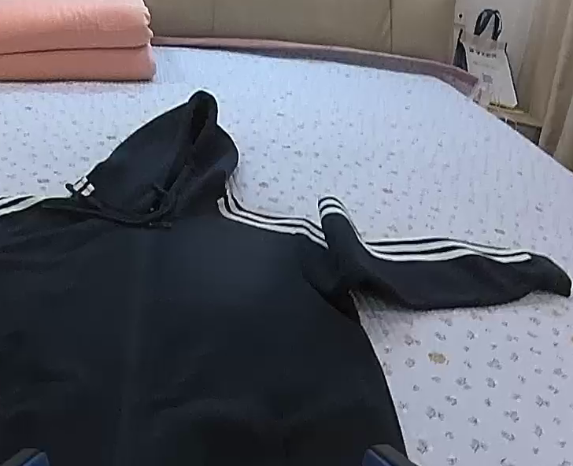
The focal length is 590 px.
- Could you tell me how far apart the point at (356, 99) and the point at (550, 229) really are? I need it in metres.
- about 0.737 m
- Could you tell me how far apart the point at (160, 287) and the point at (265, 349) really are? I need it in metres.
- about 0.155 m
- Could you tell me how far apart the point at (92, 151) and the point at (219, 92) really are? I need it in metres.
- about 0.527 m
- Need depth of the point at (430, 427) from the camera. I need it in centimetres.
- about 53.1 cm
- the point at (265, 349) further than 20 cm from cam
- yes
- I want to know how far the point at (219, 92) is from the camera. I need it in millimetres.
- about 1439 mm
